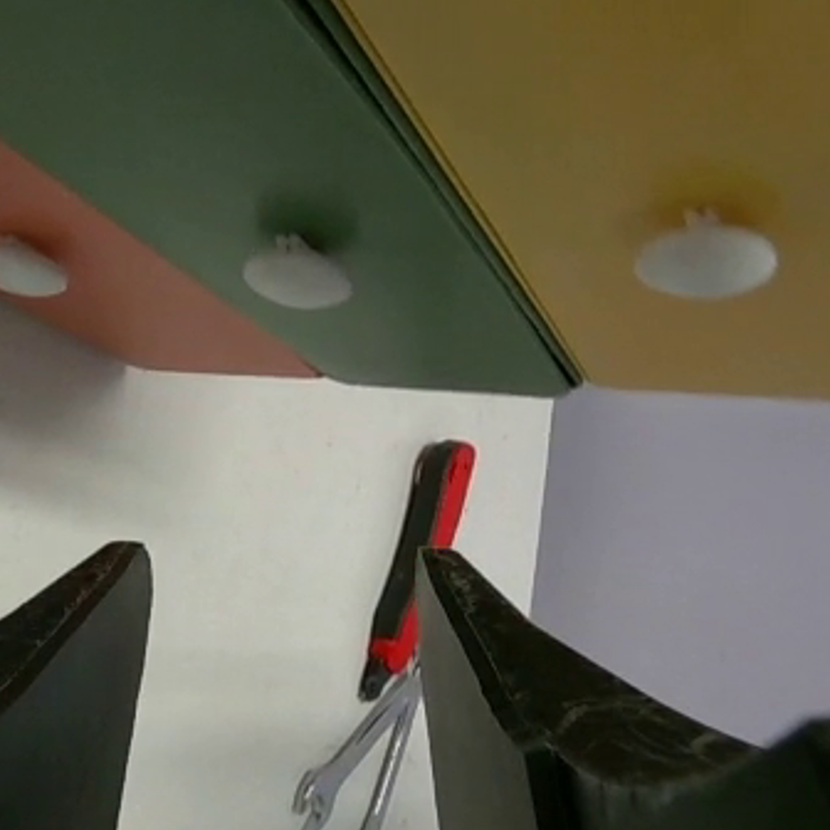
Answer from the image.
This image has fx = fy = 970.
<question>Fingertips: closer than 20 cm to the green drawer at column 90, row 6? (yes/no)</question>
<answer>yes</answer>
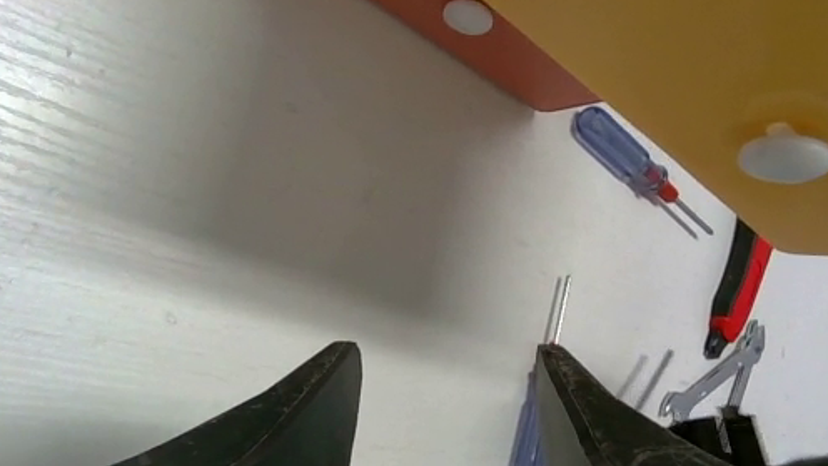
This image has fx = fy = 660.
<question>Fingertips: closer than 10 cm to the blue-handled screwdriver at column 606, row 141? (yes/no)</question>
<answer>no</answer>
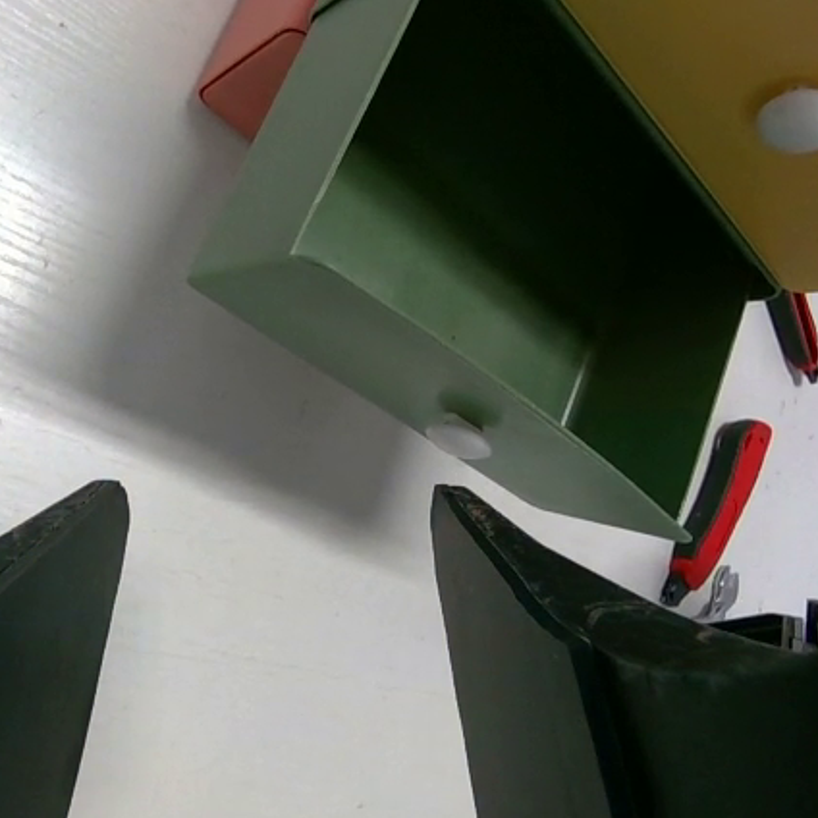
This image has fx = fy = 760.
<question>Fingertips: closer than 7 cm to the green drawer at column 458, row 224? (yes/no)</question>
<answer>no</answer>
